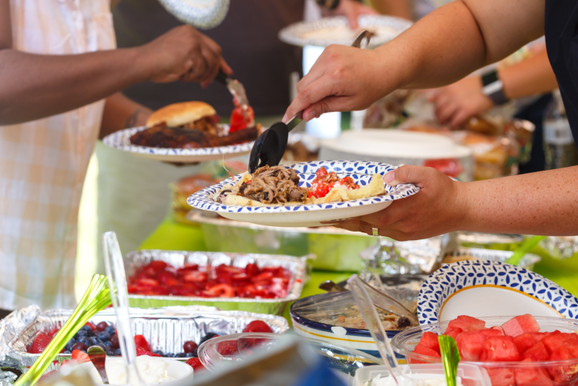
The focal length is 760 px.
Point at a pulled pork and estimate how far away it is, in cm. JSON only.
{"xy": [273, 186], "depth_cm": 81.9}
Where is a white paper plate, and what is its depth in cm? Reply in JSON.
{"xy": [309, 209], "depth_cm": 71.9}
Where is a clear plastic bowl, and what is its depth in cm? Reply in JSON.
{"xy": [266, 342], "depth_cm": 76.1}
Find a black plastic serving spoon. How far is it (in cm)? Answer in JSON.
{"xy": [280, 132], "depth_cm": 93.5}
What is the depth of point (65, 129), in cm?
123.1
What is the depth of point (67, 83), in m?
1.028
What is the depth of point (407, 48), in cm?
97.9
